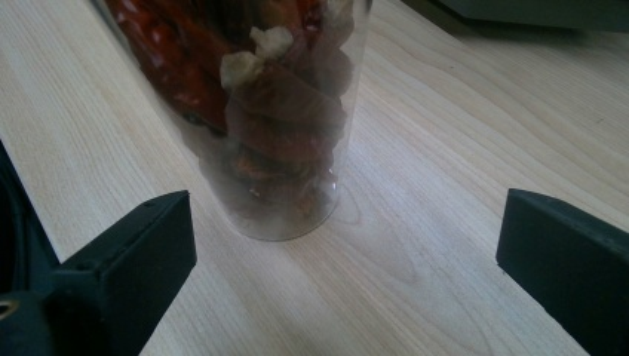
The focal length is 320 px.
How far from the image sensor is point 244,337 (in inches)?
5.22

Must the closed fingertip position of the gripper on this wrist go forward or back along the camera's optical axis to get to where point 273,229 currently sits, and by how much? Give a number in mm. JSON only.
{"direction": "forward", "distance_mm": 28}

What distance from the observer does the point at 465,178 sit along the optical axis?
6.64 inches

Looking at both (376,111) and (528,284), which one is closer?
(528,284)

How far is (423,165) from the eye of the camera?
172mm

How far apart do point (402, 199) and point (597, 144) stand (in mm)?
119

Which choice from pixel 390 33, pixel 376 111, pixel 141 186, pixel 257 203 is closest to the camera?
pixel 257 203

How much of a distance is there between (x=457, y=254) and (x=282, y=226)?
0.270 feet

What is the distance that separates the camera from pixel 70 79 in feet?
0.656

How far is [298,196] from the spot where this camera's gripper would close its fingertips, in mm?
17

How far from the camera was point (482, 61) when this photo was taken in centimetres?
21.0

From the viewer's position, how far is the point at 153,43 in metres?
0.066

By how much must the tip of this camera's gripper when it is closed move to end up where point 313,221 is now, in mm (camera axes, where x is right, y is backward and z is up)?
(-9, -35, -14)

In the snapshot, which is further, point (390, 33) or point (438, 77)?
point (390, 33)

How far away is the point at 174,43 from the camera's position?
0.065 meters

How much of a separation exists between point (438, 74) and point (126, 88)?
194 mm

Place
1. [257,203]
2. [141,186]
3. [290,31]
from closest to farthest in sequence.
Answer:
[290,31], [257,203], [141,186]

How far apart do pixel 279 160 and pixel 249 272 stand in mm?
71

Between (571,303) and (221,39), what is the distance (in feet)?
0.297

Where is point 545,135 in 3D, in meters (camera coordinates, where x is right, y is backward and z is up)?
(0.132, -0.182, 0.024)

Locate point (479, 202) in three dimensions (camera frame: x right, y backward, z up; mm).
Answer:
(84, -162, -12)

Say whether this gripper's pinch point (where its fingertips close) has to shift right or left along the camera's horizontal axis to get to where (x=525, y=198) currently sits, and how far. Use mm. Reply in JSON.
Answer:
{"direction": "right", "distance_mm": 43}

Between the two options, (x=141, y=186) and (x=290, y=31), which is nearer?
(x=290, y=31)

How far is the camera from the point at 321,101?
86mm

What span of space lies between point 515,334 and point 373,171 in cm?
9.5

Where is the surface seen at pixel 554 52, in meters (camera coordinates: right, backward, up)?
(0.161, -0.215, 0.084)

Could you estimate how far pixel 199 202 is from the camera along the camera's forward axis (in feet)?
0.529
